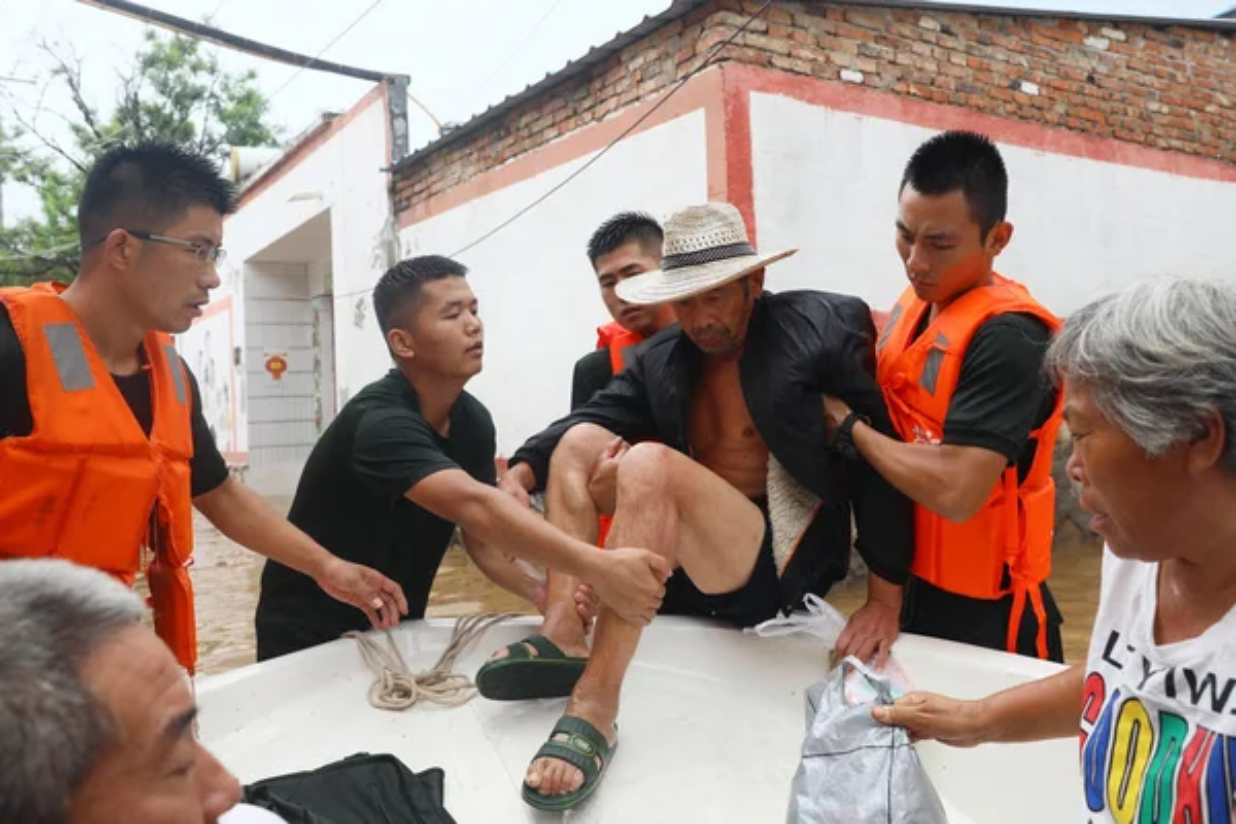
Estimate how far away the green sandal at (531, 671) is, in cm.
223.8
